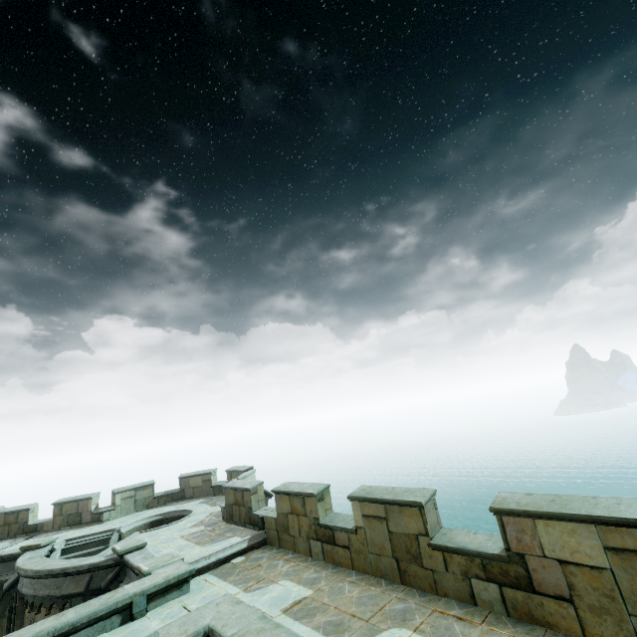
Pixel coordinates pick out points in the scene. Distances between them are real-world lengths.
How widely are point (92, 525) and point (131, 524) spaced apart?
3303mm

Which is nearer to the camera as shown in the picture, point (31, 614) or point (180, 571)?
point (180, 571)

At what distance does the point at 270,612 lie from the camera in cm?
710

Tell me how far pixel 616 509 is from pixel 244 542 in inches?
409

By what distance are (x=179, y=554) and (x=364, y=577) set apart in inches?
230

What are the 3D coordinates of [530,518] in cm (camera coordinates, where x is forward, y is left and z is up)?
(560, -372, -351)

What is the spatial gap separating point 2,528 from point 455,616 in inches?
956

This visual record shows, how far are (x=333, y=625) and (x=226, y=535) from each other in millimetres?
6961

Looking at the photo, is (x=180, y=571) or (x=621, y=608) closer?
(x=621, y=608)

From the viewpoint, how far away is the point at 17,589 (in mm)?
12164

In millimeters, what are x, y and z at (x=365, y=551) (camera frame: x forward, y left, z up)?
(8125, -1206, -5954)

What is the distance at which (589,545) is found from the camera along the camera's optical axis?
4996 millimetres

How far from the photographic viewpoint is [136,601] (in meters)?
7.91

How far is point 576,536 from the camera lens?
5121 mm

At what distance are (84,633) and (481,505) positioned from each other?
94.0 m

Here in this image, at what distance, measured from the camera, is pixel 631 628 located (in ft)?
15.1

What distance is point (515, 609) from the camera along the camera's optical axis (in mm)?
5660

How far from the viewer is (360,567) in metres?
8.20

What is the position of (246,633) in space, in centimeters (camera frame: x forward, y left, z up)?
(555, 126, -549)

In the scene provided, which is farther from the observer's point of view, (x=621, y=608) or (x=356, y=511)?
(x=356, y=511)

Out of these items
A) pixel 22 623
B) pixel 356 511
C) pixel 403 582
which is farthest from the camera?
pixel 22 623

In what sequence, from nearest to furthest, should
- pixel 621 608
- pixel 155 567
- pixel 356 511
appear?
1. pixel 621 608
2. pixel 356 511
3. pixel 155 567

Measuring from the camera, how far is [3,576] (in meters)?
13.9
